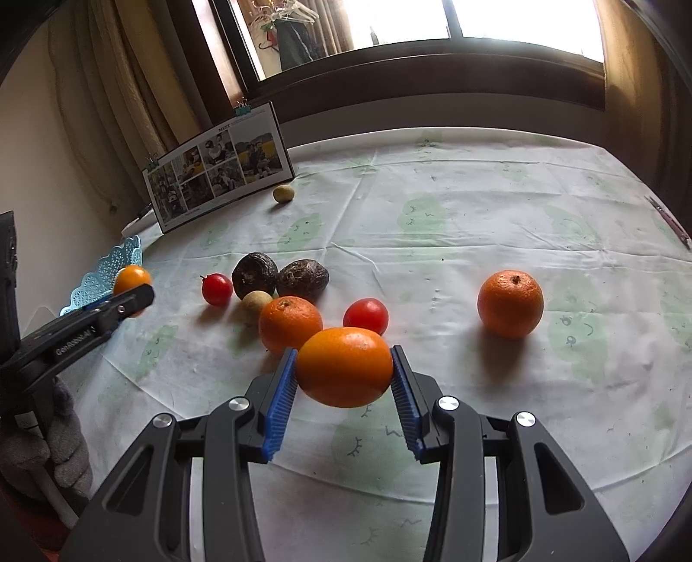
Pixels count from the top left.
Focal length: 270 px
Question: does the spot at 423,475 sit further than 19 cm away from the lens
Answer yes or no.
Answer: no

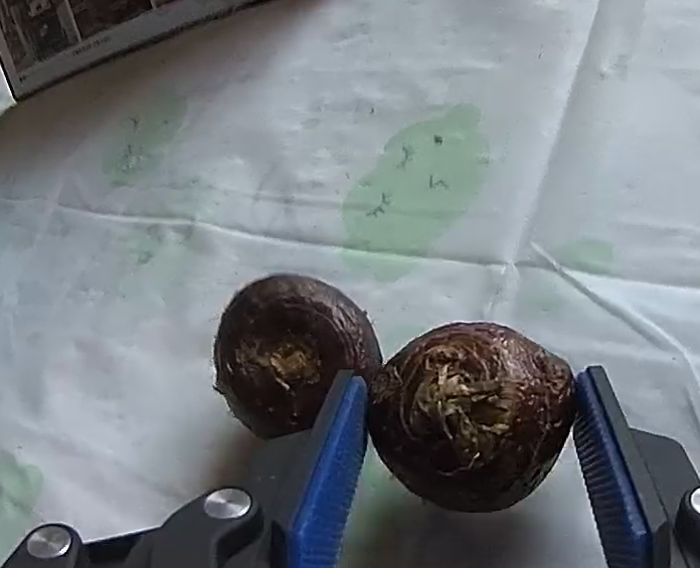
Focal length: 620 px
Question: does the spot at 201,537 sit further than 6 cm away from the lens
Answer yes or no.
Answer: yes

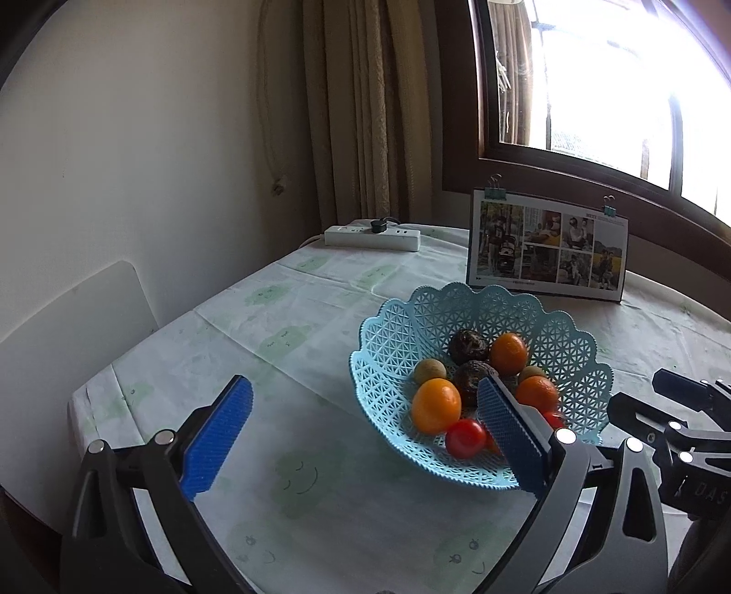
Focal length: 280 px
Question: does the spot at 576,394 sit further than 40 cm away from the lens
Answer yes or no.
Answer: no

